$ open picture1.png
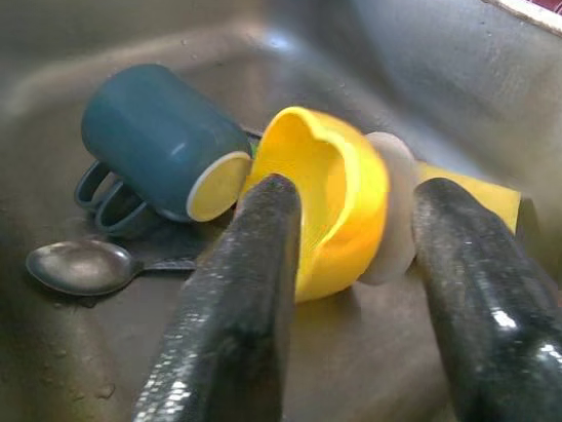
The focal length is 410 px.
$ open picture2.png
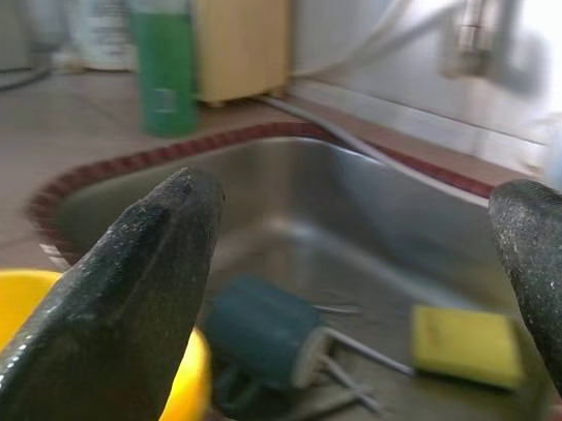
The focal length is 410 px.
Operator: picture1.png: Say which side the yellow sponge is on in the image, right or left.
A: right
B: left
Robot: A
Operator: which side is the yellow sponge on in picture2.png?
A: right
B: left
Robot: A
